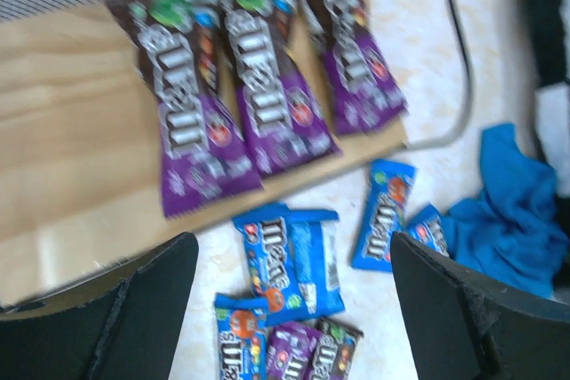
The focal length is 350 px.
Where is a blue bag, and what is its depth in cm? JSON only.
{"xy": [392, 174], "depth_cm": 43.3}
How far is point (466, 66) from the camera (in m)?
0.48
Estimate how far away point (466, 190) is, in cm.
48.5
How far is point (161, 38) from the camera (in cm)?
18.8
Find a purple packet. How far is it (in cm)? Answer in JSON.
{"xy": [286, 131], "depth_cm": 22.1}
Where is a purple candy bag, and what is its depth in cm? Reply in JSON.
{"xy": [171, 27], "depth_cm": 18.8}
